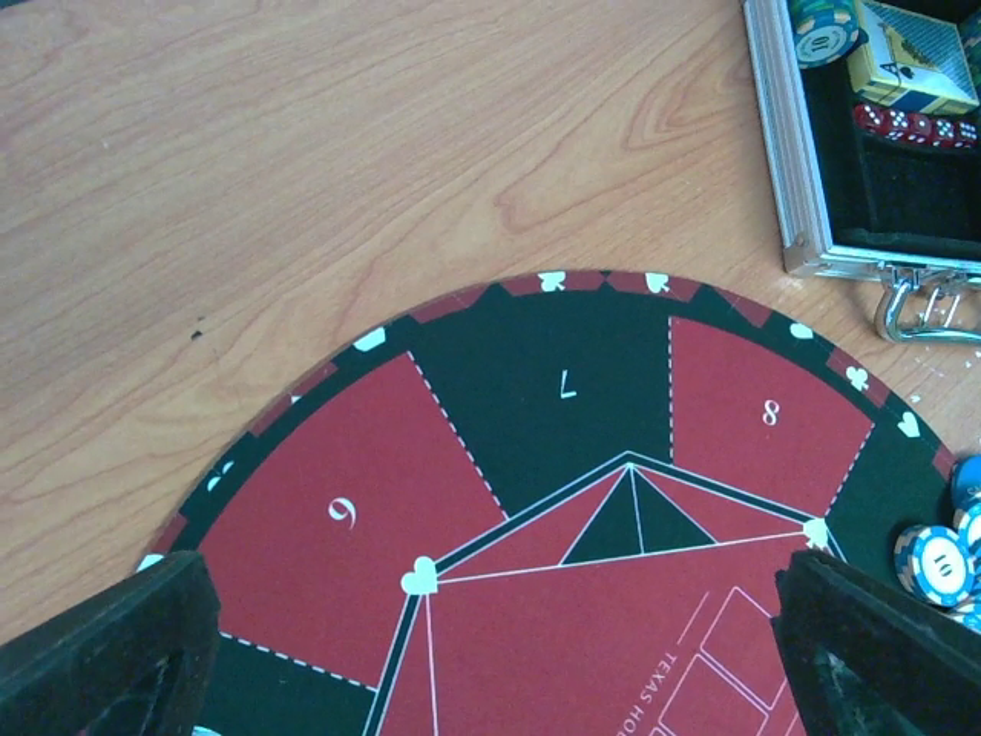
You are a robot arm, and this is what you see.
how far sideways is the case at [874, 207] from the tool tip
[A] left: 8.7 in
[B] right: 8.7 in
B
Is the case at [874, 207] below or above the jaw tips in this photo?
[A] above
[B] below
A
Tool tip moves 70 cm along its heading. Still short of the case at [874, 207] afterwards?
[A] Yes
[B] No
B
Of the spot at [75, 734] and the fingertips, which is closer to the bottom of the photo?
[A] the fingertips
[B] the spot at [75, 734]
B
